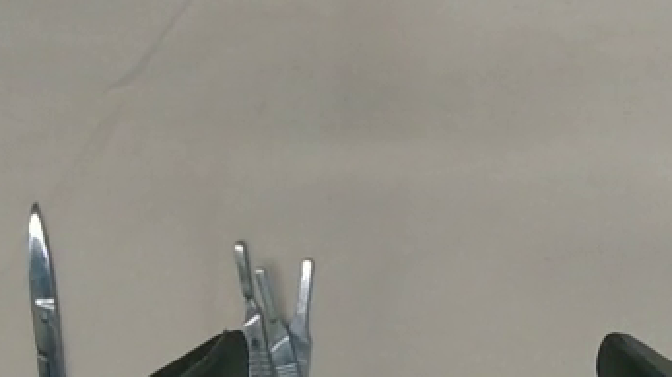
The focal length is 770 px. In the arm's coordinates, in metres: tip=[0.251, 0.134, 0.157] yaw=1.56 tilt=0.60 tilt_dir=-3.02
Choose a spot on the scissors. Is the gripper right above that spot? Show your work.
Scissors: at (45, 302)
Spot straight below the gripper: (458, 203)
Error right in the image ≈ -0.169 m
Error up in the image ≈ -0.045 m
Image right, in the arm's axes = (cos(yaw), sin(yaw)) = (cos(1.56), sin(1.56)) = (0.011, 1.000)
Image up, in the arm's axes = (-sin(yaw), cos(yaw)) = (-1.000, 0.011)
Move = error right × image right + error up × image up = -0.169 × (0.011, 1.000) + (-0.045) × (-1.000, 0.011) = (0.043, -0.169) m
Target = tip + move = (0.251, 0.134) + (0.043, -0.169) = (0.294, -0.035) m
Distance to move = √(0.043² + (-0.169)²) = 0.174 m
Lined up (within 0.02 m)? 0.174 ≥ 0.02, so no
